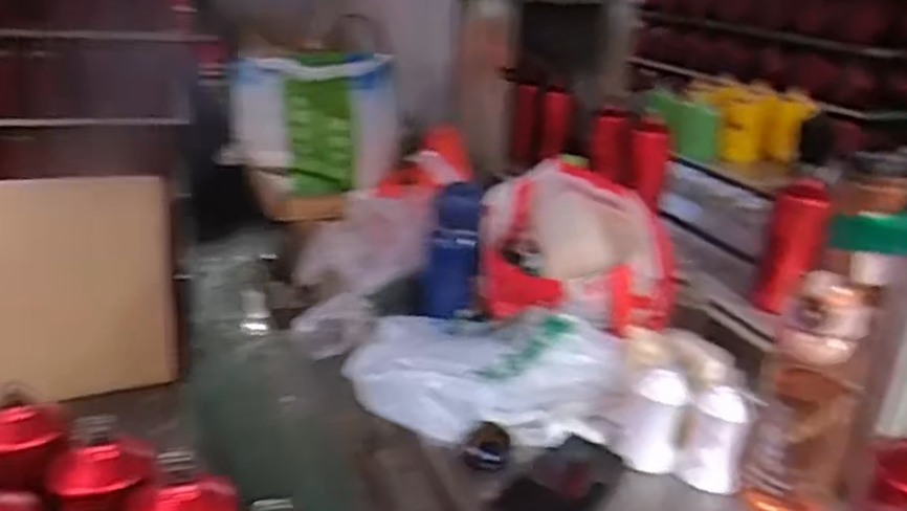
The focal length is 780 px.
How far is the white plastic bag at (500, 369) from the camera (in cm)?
85.7
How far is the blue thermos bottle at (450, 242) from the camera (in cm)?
98.8
